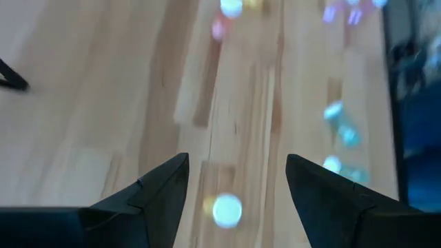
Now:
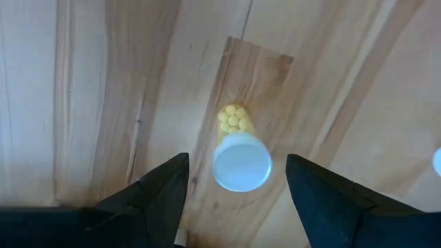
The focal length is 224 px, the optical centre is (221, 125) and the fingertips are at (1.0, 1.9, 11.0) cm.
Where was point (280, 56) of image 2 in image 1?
[229, 167]
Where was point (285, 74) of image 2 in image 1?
[234, 176]
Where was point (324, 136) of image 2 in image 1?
[264, 204]
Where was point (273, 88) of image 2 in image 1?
[229, 184]
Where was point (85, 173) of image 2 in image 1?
out of view
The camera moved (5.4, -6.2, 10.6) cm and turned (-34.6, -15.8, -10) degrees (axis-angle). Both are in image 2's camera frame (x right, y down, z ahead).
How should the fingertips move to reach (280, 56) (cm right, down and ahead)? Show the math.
In image 1: (229, 167)
Lens distortion: small
Without the rotation = (229, 167) rotated by (34.6, 15.8, 10) degrees = (303, 31)
Parallax in y = 31 - 56 = -25 px
Pixels from centre = 31 - 125 = -94 px
Depth = (focal length * move down - pixels from centre * move ahead) / parallax = (224 * (-6.2) - (-94) * 10.6) / (-25) = (-1388.8 - (-996.4)) / (-25) = -392.4 / (-25) = 15.7 cm
Right of the camera = (x - centre x) * depth / focal length = (280 - 221) * 15.7 / 224 = 4.1 cm
Down from the camera = (y - centre y) * depth / focal length = (56 - 125) * 15.7 / 224 = -4.8 cm
From the fingertips = (right, down, depth) - fingertips = (4.1, -4.8, 15.7) - (1.0, 1.9, 11.0) = (3.1, -6.7, 4.7) cm
Between the fingers? no
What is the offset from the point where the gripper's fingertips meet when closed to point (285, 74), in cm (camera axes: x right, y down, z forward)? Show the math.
In image 1: (234, 176)
Lens distortion: small
Without the rotation = (234, 176) rotated by (34.6, 15.8, 10) degrees = (305, 42)
Parallax in y = 42 - 74 = -32 px
Pixels from centre = 42 - 125 = -83 px
Depth = (focal length * move down - pixels from centre * move ahead) / parallax = (224 * (-6.2) - (-83) * 10.6) / (-32) = (-1388.8 - (-879.8)) / (-32) = -509 / (-32) = 15.9 cm
Right of the camera = (x - centre x) * depth / focal length = (285 - 221) * 15.9 / 224 = 4.5 cm
Down from the camera = (y - centre y) * depth / focal length = (74 - 125) * 15.9 / 224 = -3.6 cm
From the fingertips = (right, down, depth) - fingertips = (4.5, -3.6, 15.9) - (1.0, 1.9, 11.0) = (3.5, -5.5, 4.9) cm
Between the fingers? no
